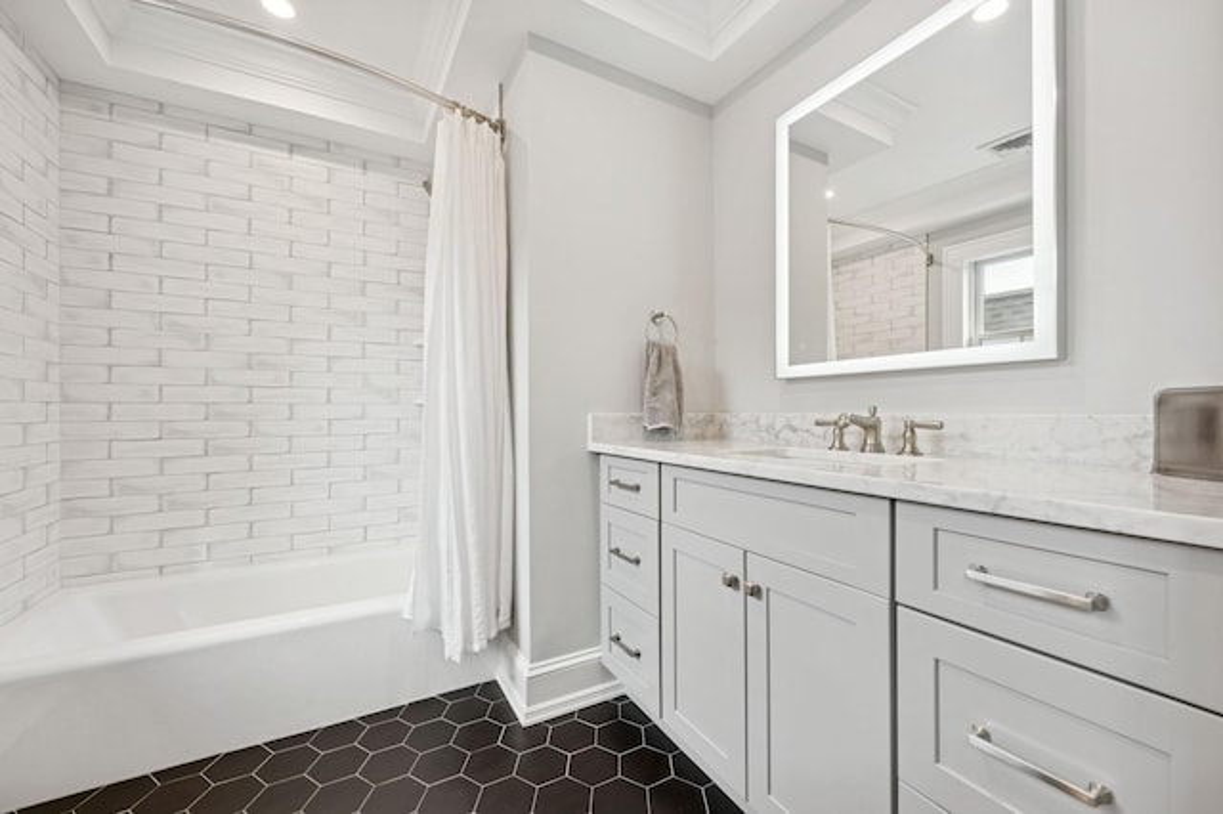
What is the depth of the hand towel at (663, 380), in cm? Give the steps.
Edge pixels: (663, 341), (663, 430)
True size ≈ 33.3 cm
Size in pixels = 430 - 341 = 89 px
Focal length ≈ 490 px
Depth = focal length · true size / size in pixels = 490 · 33.3 / 89 = 183.3 cm
